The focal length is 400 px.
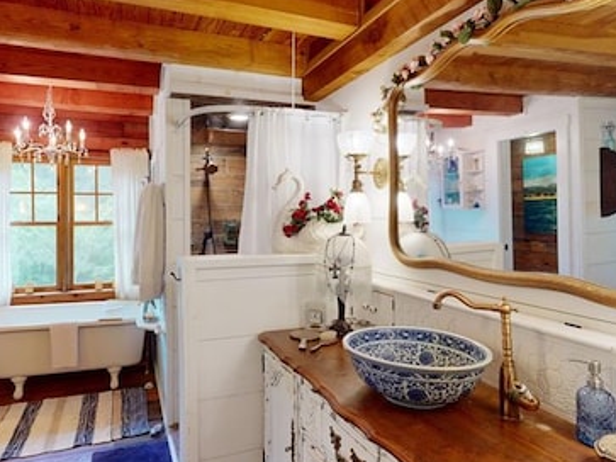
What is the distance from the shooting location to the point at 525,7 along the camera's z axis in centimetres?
129

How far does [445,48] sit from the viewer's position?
1.58m

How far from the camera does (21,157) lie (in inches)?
139

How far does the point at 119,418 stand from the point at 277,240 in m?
1.76

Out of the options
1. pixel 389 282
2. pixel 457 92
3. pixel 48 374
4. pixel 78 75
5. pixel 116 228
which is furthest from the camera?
pixel 116 228

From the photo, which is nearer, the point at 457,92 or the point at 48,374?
the point at 457,92

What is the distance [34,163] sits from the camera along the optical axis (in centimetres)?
364

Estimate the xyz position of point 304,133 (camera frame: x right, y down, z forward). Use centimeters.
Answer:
(-4, -57, 230)

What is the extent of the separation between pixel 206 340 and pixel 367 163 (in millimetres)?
1200

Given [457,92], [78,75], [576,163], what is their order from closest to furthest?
[576,163]
[457,92]
[78,75]

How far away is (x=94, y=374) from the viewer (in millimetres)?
3303

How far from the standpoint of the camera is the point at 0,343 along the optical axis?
276 centimetres

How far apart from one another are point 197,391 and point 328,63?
184 centimetres

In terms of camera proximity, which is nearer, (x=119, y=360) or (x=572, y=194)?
(x=572, y=194)

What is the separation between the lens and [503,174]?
5.07 ft

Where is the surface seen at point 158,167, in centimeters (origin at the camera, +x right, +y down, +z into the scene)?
(-113, -47, 282)

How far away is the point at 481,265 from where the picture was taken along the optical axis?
153 centimetres

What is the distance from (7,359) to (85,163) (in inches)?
77.6

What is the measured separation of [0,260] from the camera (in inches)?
130

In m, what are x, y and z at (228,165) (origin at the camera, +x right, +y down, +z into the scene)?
(-0.53, -0.42, 2.48)

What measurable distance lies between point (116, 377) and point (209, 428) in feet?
5.80

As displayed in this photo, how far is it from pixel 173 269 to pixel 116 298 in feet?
6.47
